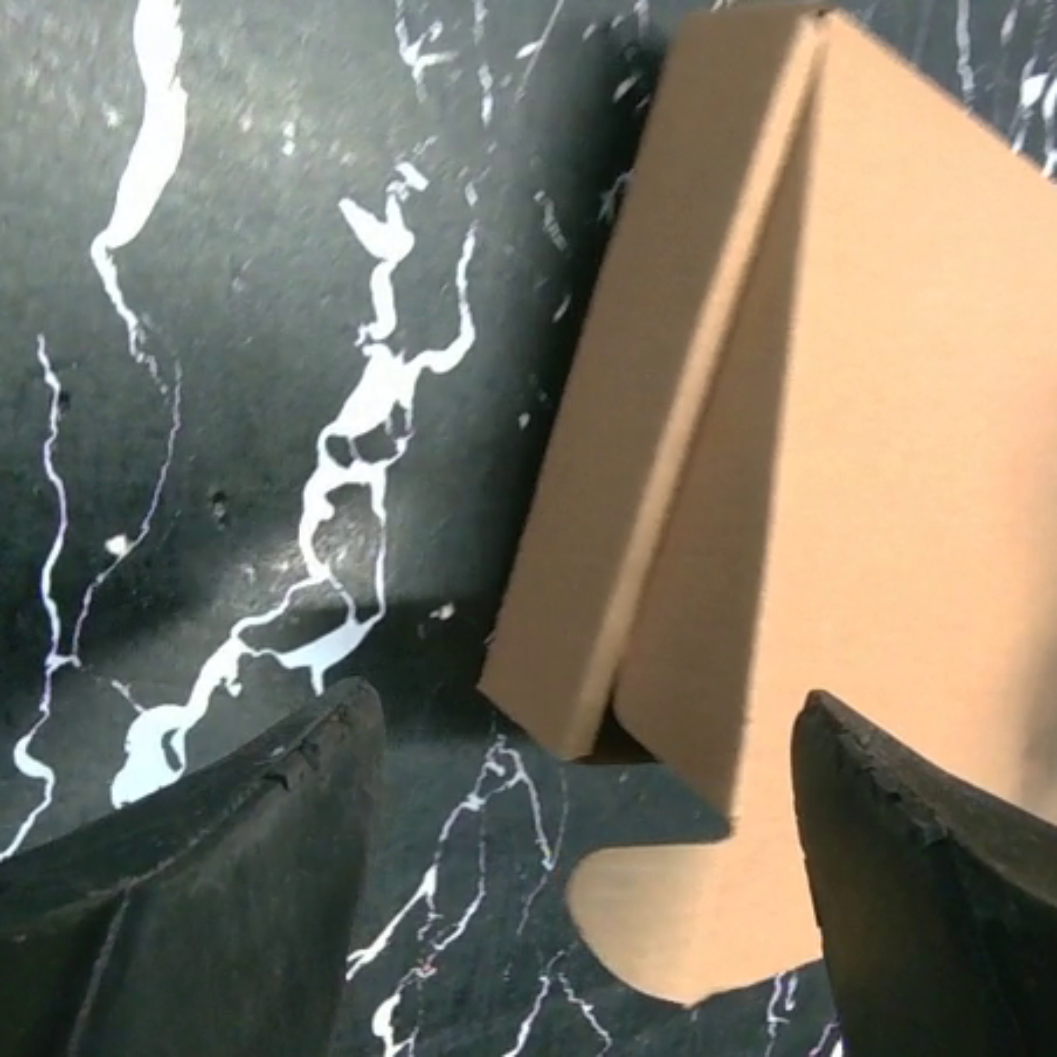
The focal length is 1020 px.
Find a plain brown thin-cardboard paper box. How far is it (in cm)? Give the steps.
Location: (889, 351)
Opposite edges: (712, 992), (966, 114)
Size in pixels = sqrt((966 - 712)^2 + (992 - 114)^2) = 914 px
True size ≈ 16.3 cm
Depth = focal length * true size / size in pixels = 1020 * 16.3 / 914 = 18.2 cm
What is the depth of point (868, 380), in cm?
17.7
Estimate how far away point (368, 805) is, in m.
0.137
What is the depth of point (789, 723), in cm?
17.6
